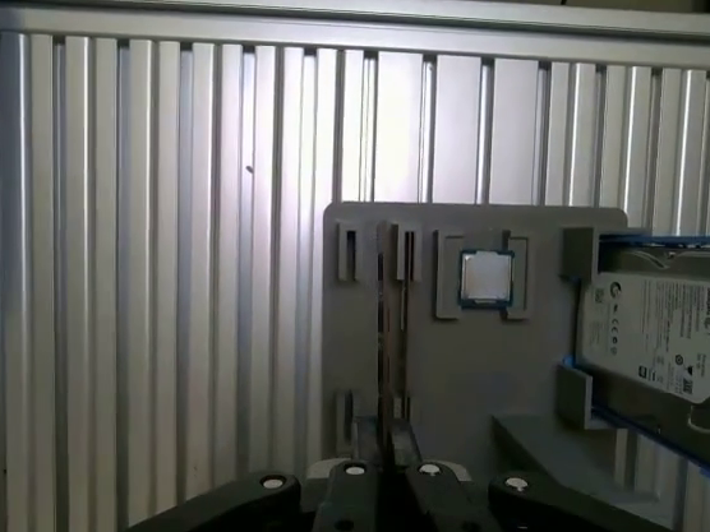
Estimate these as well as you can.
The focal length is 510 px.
Input: the small square silver chip located at (x=485, y=277), width
In millimeters, please. Just the number.
Output: 32
Input: How far are the small square silver chip located at (x=485, y=277) and the grey fixture plate located at (x=447, y=385) from each other (millimeters)? Just the number.
Output: 76
